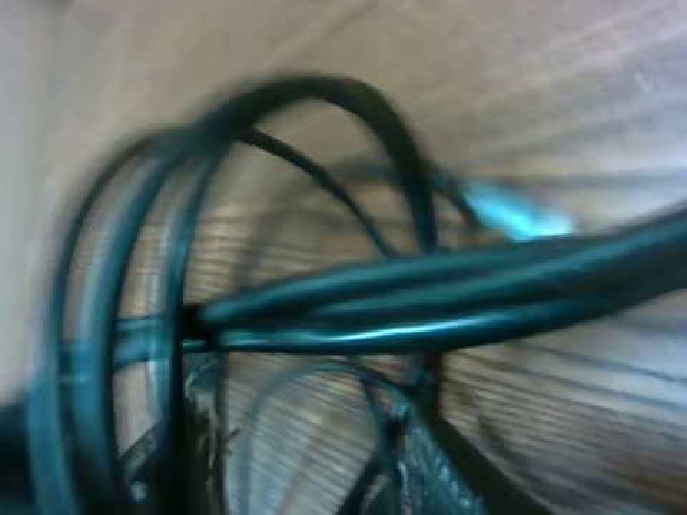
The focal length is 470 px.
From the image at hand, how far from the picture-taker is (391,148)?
155mm

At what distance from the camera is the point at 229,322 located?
0.101 meters

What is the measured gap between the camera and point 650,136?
0.104 m

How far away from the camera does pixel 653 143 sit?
10.4 centimetres

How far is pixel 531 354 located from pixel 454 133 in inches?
2.64

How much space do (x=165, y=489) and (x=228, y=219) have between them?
184mm

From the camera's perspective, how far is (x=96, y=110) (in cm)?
47.1

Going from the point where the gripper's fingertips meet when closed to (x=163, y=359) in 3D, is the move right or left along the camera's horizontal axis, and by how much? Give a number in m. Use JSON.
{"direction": "left", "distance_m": 0.031}

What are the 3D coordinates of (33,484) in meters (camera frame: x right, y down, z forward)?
(-0.054, 0.039, 0.077)

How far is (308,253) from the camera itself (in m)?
0.184

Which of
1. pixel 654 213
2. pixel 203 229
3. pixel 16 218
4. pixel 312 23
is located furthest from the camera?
pixel 16 218

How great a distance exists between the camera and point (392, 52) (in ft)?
0.540

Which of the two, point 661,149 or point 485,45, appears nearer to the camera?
point 661,149

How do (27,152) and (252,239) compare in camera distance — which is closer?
(252,239)

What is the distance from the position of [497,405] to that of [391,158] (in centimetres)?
8.3

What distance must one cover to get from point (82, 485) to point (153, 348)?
27 mm

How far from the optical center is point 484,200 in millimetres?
131

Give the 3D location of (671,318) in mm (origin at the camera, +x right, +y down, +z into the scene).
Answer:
(67, 12, 98)

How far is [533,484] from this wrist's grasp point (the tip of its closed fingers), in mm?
57

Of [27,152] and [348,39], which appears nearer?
[348,39]

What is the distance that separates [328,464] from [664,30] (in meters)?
0.155

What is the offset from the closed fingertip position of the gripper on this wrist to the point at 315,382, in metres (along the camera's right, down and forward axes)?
(-0.005, 0.012, 0.077)

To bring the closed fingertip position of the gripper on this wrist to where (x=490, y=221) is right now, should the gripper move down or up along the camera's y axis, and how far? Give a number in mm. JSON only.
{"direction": "up", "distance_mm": 44}

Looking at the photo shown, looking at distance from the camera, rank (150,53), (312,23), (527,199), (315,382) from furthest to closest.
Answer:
1. (150,53)
2. (312,23)
3. (315,382)
4. (527,199)

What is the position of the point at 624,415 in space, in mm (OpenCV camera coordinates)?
(59, 33, 101)

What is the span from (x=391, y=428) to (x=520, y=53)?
114 mm

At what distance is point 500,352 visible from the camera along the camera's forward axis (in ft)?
0.402
